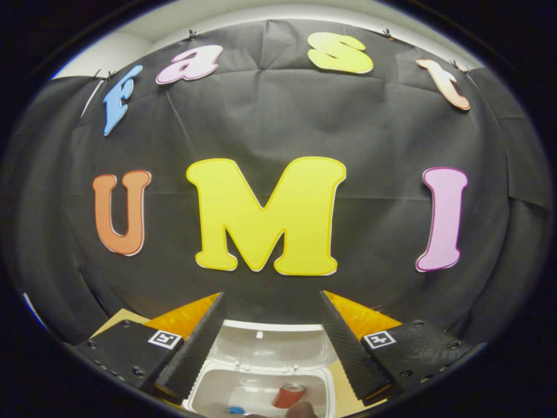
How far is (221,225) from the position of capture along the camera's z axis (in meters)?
0.392

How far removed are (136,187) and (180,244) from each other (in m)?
0.235

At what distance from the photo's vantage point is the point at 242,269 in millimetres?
399

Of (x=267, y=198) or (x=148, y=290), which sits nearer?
(x=267, y=198)

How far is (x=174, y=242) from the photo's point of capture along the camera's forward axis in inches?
15.97

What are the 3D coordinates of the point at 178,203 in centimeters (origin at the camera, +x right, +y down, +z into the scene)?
(-23.9, -1.7, 39.9)

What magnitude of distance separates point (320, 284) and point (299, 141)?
364 mm

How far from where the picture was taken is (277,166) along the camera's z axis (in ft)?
1.231

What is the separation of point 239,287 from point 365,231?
0.326m

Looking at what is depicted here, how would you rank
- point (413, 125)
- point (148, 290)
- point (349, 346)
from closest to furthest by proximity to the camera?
point (349, 346)
point (413, 125)
point (148, 290)

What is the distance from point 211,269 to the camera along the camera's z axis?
1.327 feet

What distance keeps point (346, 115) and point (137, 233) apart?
2.110 ft

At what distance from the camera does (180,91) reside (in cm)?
37.1

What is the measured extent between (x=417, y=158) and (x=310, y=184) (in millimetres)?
284

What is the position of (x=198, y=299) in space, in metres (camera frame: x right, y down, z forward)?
(-0.217, 0.276, 0.414)

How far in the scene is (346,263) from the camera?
37.8cm

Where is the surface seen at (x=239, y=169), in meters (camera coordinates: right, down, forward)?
(-0.082, -0.096, 0.382)

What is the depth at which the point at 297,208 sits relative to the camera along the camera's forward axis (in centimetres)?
37.7

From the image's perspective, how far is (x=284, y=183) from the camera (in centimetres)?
37.5

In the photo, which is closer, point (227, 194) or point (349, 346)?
point (349, 346)

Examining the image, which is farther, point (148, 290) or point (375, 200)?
point (148, 290)

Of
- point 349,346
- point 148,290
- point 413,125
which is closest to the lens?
point 349,346

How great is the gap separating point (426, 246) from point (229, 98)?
0.637m
